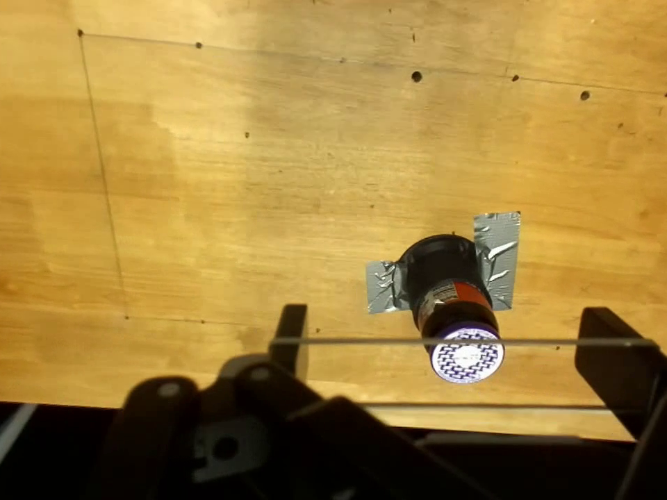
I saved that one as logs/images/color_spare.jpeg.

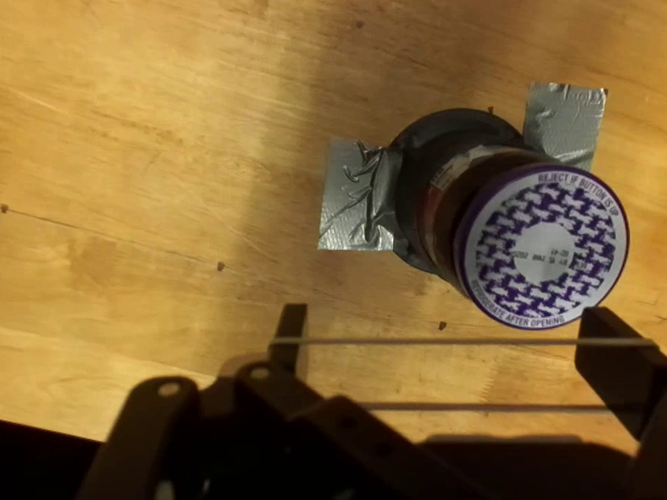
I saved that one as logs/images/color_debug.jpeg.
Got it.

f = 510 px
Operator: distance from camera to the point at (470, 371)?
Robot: approximately 35.5 cm
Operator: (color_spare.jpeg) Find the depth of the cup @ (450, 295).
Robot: approximately 46.8 cm
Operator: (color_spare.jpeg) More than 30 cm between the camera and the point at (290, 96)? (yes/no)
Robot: yes
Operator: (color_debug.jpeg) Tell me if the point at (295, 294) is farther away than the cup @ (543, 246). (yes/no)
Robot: yes
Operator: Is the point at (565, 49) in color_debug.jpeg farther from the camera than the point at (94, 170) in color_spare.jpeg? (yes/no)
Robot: no
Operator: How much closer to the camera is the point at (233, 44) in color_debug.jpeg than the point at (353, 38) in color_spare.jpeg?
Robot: 16.0 cm
